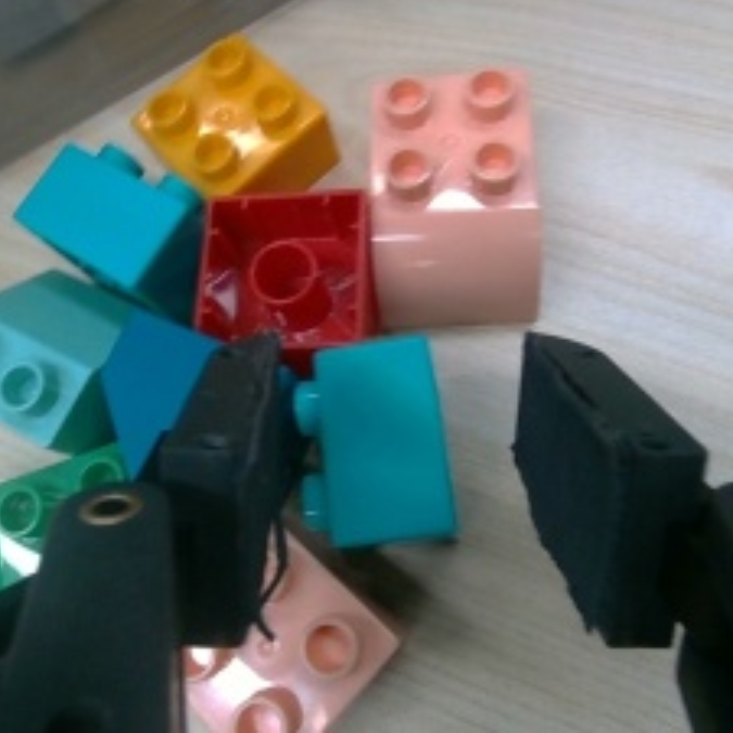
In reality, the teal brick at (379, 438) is 2 cm wide.
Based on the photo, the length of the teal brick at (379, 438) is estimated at 3 cm.
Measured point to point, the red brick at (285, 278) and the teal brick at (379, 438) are 4 cm apart.
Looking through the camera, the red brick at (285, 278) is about 14 cm away.
